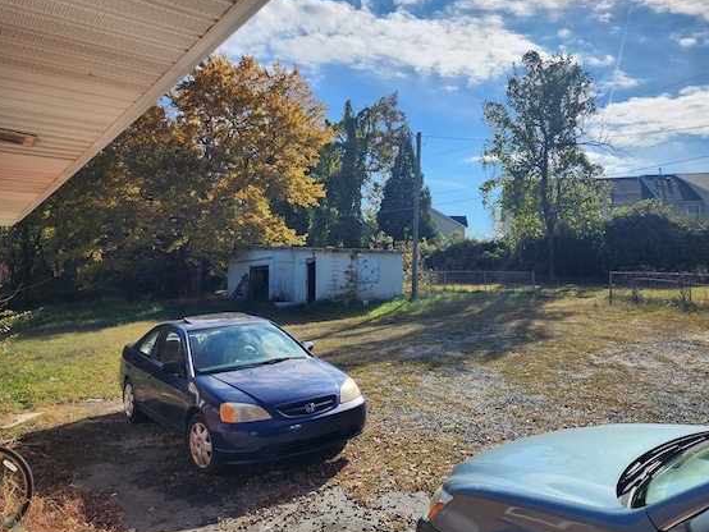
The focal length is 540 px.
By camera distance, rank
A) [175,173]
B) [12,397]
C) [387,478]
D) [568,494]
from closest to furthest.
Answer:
[568,494], [387,478], [12,397], [175,173]

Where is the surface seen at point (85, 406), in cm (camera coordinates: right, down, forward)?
(-401, 209, 806)

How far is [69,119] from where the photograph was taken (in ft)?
13.1

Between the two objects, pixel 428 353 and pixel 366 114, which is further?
pixel 366 114

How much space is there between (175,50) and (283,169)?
2347 centimetres

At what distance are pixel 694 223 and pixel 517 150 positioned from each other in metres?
10.2

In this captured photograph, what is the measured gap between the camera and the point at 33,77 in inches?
128

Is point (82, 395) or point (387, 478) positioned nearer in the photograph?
point (387, 478)

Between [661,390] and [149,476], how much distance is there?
6.99m

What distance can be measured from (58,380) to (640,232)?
29142 millimetres

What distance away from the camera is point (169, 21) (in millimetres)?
2567

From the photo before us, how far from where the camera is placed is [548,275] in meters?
31.0

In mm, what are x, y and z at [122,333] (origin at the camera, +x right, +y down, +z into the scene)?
(-7253, 2095, 16851)

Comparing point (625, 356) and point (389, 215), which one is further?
point (389, 215)

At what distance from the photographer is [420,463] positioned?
5247 millimetres

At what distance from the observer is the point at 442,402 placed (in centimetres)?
742

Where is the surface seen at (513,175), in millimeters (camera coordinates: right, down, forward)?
(9207, -5215, 30751)

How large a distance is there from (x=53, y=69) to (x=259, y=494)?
3.65m

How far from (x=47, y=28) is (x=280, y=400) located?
3.47m

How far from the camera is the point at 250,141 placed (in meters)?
25.2

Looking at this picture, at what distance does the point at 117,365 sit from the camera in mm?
11196

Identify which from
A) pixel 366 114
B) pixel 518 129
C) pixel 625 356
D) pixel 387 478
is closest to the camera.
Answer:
pixel 387 478

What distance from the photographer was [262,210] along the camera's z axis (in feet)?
83.8
